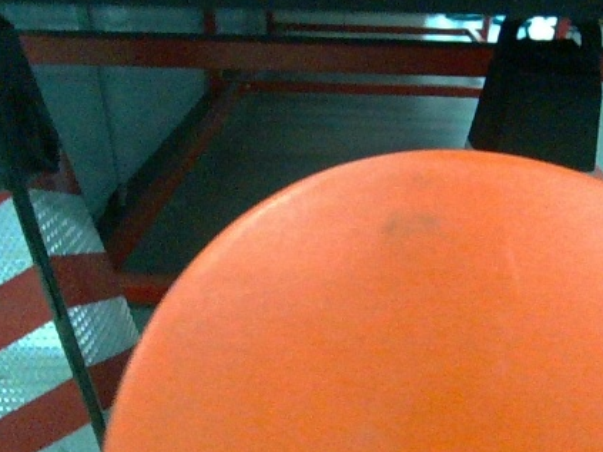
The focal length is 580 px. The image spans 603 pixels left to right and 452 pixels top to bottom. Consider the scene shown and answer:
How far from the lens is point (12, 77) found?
0.533 metres

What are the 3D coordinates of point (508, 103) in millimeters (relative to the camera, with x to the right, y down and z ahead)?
(189, -113, 521)

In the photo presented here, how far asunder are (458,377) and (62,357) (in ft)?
1.986

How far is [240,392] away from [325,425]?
0.010 meters

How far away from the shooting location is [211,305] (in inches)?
2.77

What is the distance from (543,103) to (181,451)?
0.525 m

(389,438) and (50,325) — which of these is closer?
(389,438)

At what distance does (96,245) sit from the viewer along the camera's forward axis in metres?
0.660

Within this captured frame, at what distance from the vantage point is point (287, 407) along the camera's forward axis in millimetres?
63

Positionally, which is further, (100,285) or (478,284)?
(100,285)

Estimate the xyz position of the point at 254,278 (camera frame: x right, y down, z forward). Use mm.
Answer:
(-6, 7, 71)

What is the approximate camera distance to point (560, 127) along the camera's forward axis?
0.521 meters

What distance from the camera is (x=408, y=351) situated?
0.209 feet

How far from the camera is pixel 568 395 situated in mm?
60

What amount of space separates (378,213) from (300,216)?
1.0 cm

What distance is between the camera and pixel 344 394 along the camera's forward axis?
0.062 metres

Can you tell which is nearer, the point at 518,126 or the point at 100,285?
the point at 518,126

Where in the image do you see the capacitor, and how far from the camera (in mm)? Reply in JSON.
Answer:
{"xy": [442, 384], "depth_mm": 62}
